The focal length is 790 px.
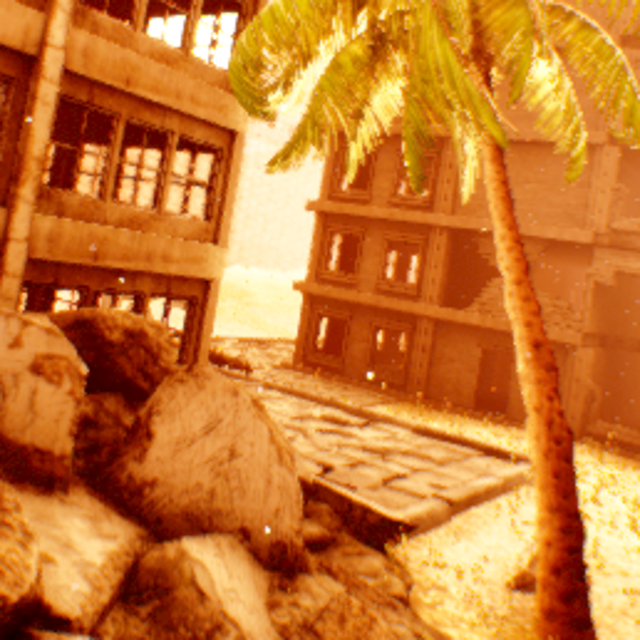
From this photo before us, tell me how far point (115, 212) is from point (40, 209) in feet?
5.18

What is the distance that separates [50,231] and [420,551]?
712 cm

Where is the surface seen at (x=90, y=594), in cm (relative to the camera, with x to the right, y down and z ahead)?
(-162, 184, 576)

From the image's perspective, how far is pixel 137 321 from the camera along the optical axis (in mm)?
9272

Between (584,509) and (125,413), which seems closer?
(125,413)

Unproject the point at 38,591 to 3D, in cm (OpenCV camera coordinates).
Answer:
(-176, 163, 511)

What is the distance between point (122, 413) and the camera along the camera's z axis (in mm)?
9162

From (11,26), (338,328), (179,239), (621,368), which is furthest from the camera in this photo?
(338,328)

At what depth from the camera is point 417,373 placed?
27.9 meters

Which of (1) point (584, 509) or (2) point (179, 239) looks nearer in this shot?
(2) point (179, 239)

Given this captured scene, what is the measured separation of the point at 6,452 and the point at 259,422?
8.19ft

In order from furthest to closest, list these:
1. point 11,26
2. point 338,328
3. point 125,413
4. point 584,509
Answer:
point 338,328
point 584,509
point 11,26
point 125,413

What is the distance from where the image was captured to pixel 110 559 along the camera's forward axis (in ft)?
21.1

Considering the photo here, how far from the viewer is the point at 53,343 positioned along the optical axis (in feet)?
21.7

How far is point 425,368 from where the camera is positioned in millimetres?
27827

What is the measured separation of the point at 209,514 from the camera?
7.86 meters

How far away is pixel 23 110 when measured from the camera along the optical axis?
447 inches

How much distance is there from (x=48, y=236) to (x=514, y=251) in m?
7.00

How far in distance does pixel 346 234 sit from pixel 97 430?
22.2 m

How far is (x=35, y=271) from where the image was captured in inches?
480

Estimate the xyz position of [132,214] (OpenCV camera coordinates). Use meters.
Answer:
(-3.36, -1.92, 13.71)

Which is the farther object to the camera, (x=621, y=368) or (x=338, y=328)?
(x=338, y=328)

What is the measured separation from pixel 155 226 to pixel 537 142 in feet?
52.6
